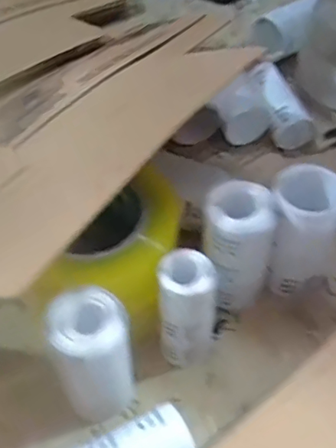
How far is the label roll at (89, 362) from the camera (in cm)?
34.8
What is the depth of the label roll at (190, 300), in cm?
36.9
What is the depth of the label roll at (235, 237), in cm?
39.7
